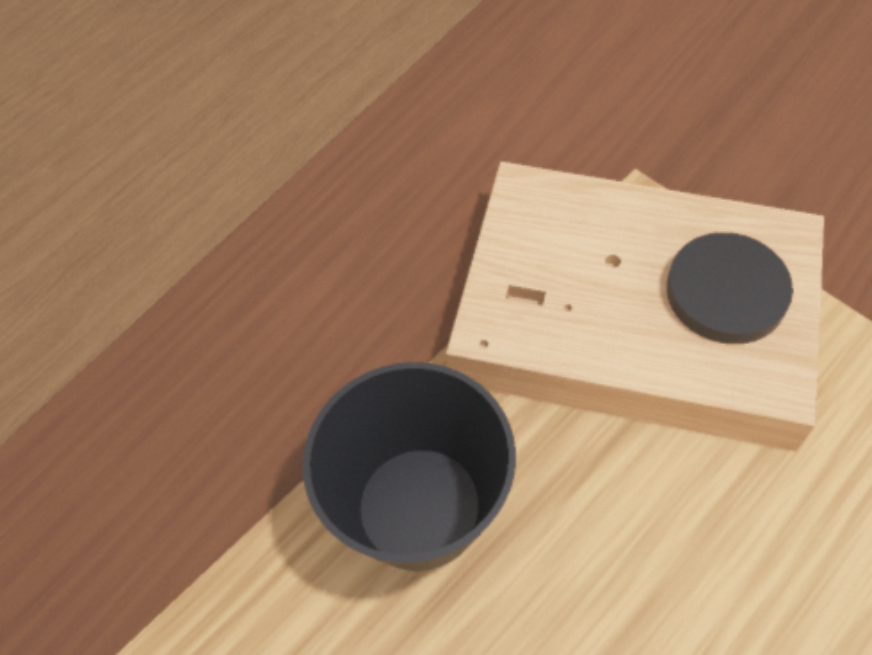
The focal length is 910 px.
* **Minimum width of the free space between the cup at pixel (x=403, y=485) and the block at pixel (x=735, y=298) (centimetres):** 2.7 centimetres
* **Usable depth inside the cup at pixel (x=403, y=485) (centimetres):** 5.5 centimetres
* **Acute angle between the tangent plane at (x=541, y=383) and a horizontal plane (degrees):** 90 degrees
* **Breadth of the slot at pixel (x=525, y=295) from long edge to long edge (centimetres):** 0.8 centimetres
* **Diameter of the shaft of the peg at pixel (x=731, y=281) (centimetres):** 5.5 centimetres
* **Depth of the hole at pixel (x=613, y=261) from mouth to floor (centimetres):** 0.7 centimetres
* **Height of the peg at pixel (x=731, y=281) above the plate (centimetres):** 0.9 centimetres
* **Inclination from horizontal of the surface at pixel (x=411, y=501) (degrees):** 0 degrees
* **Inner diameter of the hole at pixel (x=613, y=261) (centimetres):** 0.7 centimetres
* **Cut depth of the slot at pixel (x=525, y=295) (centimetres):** 1.0 centimetres
